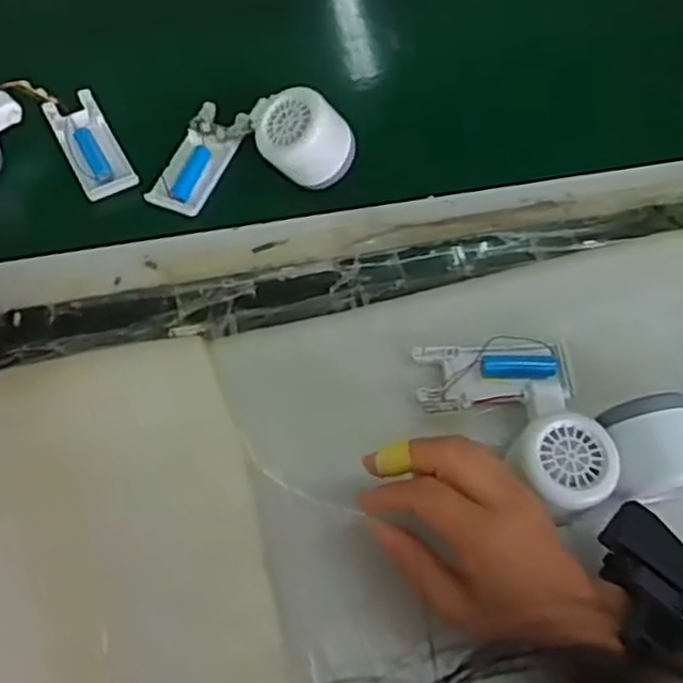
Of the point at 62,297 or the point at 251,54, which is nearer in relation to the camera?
the point at 62,297

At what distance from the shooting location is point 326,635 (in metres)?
0.413

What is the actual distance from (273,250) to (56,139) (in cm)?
20.0

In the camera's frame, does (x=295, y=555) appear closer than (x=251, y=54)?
Yes

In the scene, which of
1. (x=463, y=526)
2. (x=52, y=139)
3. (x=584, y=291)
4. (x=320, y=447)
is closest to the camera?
(x=463, y=526)

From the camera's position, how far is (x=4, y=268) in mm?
508

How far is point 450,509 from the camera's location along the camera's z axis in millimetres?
351

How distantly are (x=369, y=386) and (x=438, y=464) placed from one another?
11.3 centimetres

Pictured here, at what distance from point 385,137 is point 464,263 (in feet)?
1.055

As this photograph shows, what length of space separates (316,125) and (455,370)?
197mm

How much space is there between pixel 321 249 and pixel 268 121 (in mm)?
98

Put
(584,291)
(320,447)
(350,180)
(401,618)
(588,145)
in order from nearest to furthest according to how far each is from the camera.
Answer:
1. (401,618)
2. (320,447)
3. (584,291)
4. (588,145)
5. (350,180)

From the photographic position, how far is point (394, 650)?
1.330 feet

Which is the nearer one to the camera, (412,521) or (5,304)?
(412,521)

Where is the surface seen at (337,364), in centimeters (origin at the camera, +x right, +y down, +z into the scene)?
(-0.2, 1.5, 48.0)

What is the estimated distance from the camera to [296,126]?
19.92 inches

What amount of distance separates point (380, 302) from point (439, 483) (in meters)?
0.183

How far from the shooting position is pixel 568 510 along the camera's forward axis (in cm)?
41.1

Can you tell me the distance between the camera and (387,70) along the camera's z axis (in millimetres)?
775

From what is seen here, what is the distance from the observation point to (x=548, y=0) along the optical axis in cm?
69.7

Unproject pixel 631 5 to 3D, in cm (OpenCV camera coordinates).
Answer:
(26.3, -30.5, 65.6)

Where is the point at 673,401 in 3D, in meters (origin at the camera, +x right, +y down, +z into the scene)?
(0.199, 0.036, 0.434)

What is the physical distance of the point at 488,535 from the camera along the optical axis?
34.3 cm
